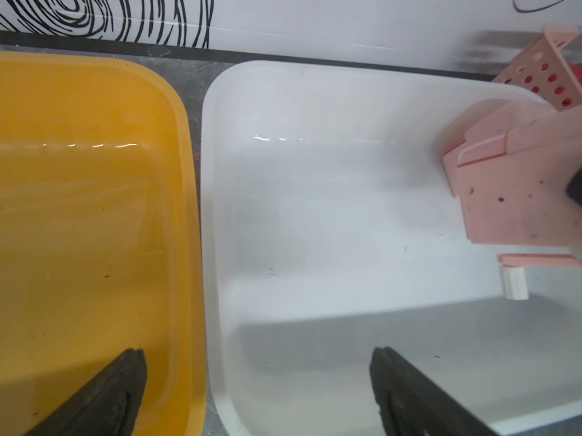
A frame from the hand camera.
[INFO] the yellow tray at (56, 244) offset left or right of the fingertips: Left: 15 cm.
[INFO] TCP to the yellow tray along tool axis: 10 cm.
